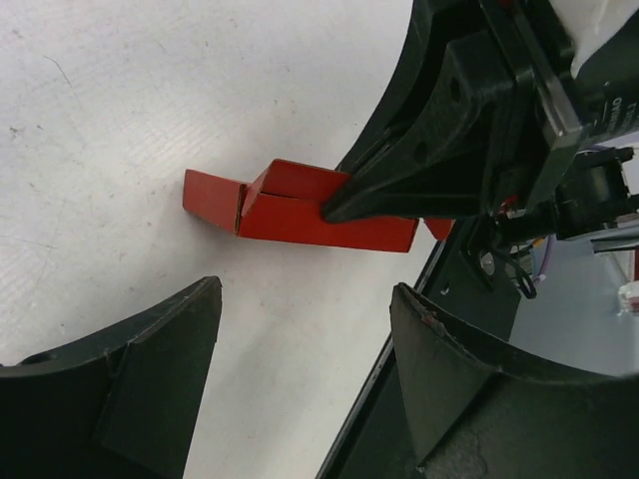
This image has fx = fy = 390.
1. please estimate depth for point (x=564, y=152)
11.6 cm
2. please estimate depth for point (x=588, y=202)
40.1 cm
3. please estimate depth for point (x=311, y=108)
33.6 cm
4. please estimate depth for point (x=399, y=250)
25.6 cm
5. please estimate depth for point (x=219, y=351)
24.0 cm
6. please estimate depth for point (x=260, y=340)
25.8 cm
